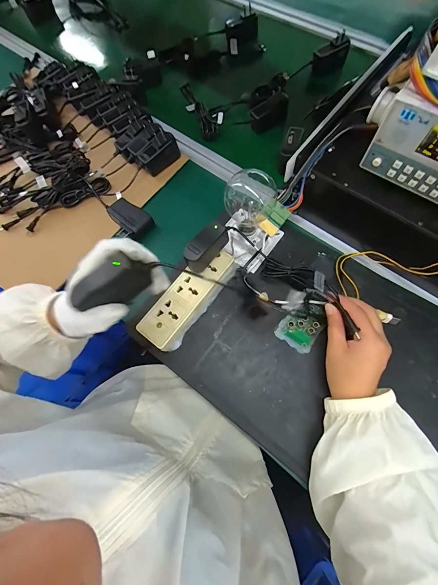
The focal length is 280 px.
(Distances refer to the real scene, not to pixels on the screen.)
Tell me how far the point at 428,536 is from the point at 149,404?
0.384 m

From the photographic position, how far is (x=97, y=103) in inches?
21.54

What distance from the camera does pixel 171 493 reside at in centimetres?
26.3

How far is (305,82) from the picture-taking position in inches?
23.32

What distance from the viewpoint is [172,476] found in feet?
0.953

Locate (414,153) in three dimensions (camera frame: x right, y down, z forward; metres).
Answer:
(0.213, -0.151, 0.300)

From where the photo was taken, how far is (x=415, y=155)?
301 millimetres

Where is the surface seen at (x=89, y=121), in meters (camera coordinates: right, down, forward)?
(-0.262, -0.347, 0.561)

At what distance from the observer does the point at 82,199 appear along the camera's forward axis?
50.8 cm

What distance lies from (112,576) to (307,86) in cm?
80.9

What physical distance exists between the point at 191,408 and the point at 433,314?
0.407m

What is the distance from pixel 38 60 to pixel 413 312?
96.9cm

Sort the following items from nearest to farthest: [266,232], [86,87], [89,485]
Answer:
[89,485], [266,232], [86,87]

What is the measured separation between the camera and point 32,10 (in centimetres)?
74.6

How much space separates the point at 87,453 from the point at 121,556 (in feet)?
0.343

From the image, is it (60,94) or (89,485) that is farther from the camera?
(60,94)

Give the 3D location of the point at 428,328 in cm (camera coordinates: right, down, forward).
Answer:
(29.1, 5.0, 38.2)

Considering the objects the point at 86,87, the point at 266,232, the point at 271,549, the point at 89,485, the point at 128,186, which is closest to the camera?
the point at 89,485

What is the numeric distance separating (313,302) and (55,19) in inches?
41.56

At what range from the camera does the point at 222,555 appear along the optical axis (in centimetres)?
26.5

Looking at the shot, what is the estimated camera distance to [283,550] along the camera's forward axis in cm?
33.2

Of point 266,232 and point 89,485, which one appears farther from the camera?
point 266,232
